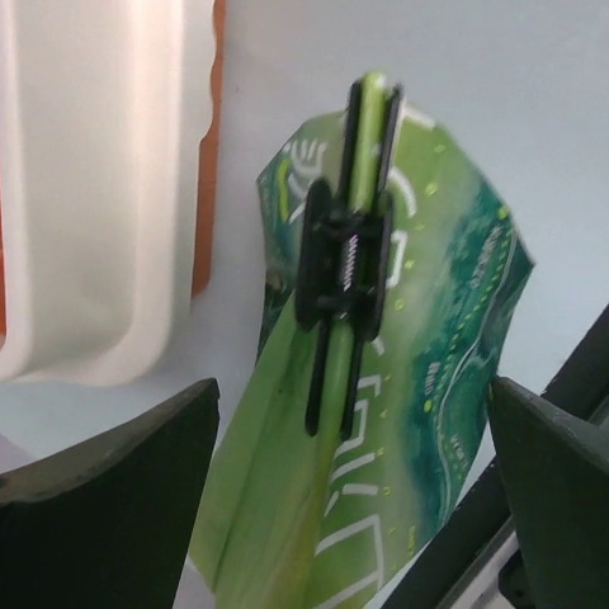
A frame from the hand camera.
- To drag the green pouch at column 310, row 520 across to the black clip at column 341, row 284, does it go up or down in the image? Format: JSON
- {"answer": "up"}
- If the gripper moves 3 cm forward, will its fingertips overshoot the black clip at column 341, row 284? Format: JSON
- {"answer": true}
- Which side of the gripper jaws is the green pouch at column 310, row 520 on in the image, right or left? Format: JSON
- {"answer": "left"}
